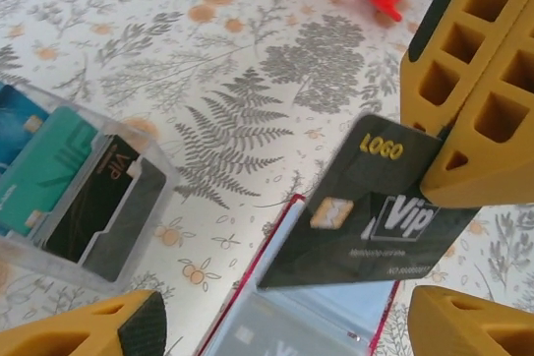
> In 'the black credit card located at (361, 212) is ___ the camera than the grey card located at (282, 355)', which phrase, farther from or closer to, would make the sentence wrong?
farther from
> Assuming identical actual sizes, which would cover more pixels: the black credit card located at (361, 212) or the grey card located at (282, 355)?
the black credit card
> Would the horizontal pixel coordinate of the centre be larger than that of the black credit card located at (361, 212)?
no
